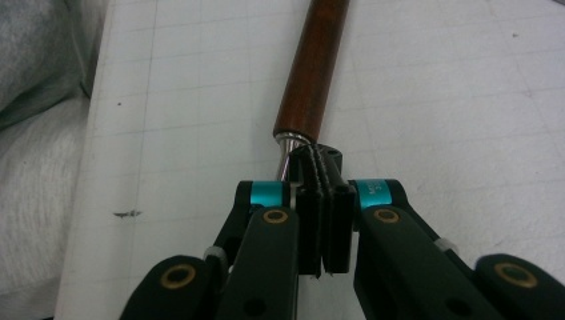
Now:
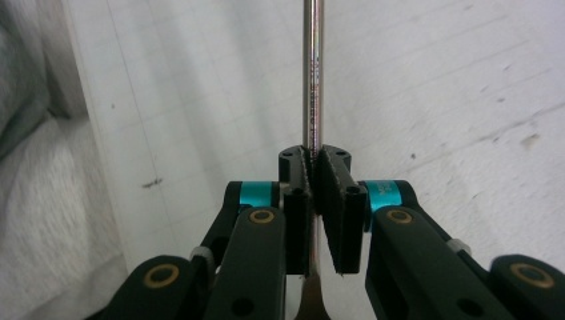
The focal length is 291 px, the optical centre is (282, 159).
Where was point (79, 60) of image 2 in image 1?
[104, 43]
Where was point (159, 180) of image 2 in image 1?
[136, 213]
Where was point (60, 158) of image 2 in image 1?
[61, 142]
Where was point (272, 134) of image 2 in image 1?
hidden
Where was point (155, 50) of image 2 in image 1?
[189, 52]
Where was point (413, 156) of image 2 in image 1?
hidden
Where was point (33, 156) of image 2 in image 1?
[36, 133]
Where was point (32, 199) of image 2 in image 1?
[14, 180]
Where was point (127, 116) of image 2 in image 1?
[130, 120]
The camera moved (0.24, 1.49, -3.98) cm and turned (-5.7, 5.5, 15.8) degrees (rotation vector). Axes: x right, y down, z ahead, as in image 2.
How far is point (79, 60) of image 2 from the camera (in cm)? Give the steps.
Same point in image 1: (104, 43)
Lens distortion: small
With the camera's turn undone = (104, 43) rotated by (5.7, -5.5, -15.8) degrees = (22, 62)
Shift in x = 22 − 79 = -57 px
Pixels from centre = 22 − 282 = -260 px
Depth = (focal length × move right − pixels from centre × move ahead) / shift = (291 × 0.24 − (-260) × (-3.98)) / (-57) = (69.84 − 1034.8) / (-57) = -964.96 / (-57) = 16.9 cm
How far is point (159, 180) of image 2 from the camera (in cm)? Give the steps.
Same point in image 1: (136, 213)
Lens distortion: small
With the camera's turn undone = (136, 213) rotated by (5.7, -5.5, -15.8) degrees = (120, 228)
Shift in y = 228 − 180 = 48 px
Pixels from centre = 228 − 159 = 69 px
Depth = (focal length × move down − pixels from centre × move ahead) / shift = (291 × 1.49 − 69 × (-3.98)) / 48 = (433.59 − (-274.62)) / 48 = 708.21 / 48 = 14.8 cm
